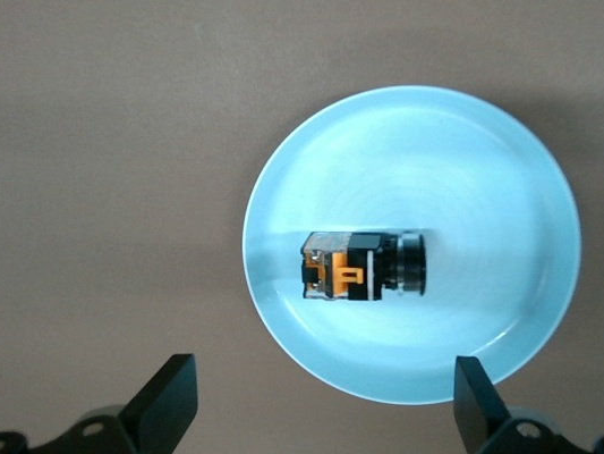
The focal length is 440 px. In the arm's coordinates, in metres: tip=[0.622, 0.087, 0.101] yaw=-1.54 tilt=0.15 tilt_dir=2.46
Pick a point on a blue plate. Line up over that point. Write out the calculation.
Blue plate: at (431, 160)
Spot straight below the gripper: (346, 302)
Gap right in the picture ≈ 0.045 m
Gap up in the picture ≈ 0.073 m
Picture right, in the arm's axes = (cos(yaw), sin(yaw)) = (cos(-1.54), sin(-1.54)) = (0.031, -1.000)
Picture up, in the arm's axes = (-sin(yaw), cos(yaw)) = (1.000, 0.031)
Move = gap right × picture right + gap up × picture up = 0.045 × (0.031, -1.000) + 0.073 × (1.000, 0.031) = (0.074, -0.043) m
New position = tip + move = (0.622, 0.087) + (0.074, -0.043) = (0.696, 0.044) m
Distance to move = √(0.074² + (-0.043)²) = 0.086 m
Lined up before the move (within 0.02 m)? 0.086 ≥ 0.02, so no
